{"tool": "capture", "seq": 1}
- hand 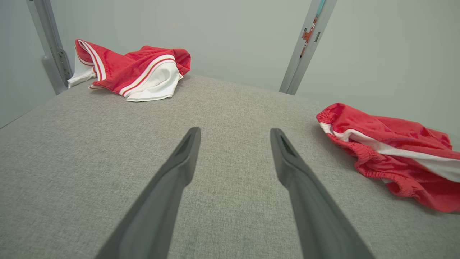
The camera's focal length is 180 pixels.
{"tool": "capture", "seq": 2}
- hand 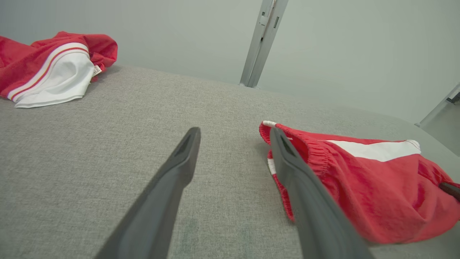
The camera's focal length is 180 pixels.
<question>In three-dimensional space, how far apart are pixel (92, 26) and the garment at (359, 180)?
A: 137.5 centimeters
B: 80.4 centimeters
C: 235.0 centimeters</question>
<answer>B</answer>
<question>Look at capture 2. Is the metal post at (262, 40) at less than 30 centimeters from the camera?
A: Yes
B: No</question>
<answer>B</answer>
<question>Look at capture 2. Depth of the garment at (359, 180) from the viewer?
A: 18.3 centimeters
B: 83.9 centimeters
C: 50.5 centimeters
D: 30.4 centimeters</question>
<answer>A</answer>
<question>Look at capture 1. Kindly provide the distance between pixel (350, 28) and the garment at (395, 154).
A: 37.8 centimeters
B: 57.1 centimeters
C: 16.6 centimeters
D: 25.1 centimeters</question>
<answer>B</answer>
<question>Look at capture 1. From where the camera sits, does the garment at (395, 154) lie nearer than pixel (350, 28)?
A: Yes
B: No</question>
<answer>A</answer>
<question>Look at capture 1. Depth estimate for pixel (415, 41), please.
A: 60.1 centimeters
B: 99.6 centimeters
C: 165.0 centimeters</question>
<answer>A</answer>
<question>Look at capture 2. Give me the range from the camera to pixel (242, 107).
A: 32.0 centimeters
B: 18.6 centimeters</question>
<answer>A</answer>
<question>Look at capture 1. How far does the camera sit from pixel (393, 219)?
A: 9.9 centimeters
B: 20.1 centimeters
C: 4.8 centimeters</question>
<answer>B</answer>
